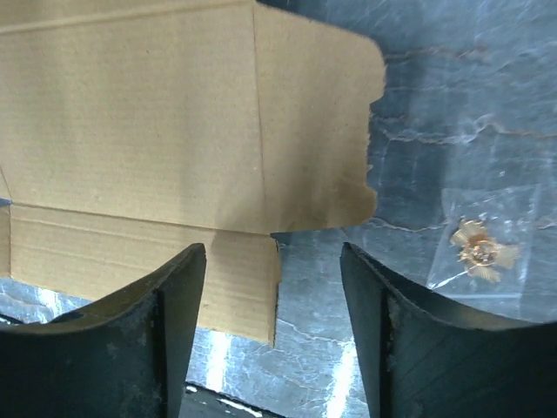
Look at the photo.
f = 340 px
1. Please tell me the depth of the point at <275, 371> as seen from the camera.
~19.8 centimetres.
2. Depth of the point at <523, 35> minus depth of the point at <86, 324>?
~5.2 centimetres.
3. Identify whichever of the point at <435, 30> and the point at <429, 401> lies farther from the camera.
The point at <435, 30>.
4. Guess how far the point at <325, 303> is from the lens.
~17.5 centimetres.
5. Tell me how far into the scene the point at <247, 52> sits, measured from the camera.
~13.4 centimetres.
